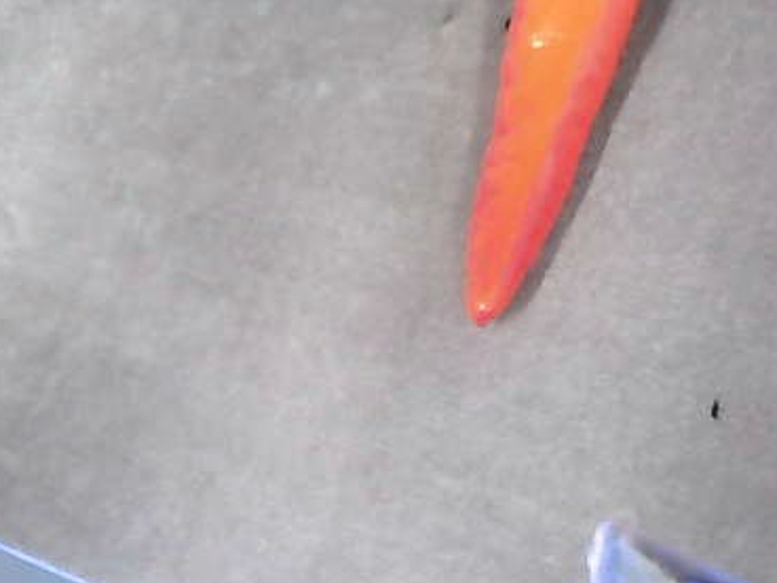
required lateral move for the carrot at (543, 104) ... right
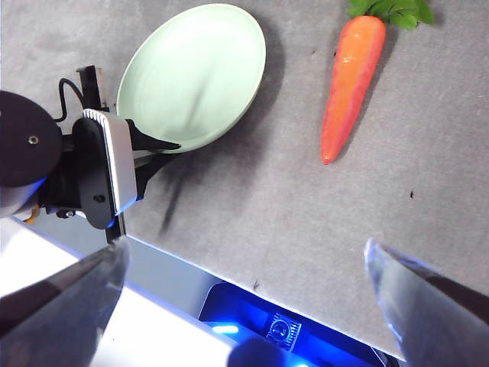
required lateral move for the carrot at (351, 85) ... right
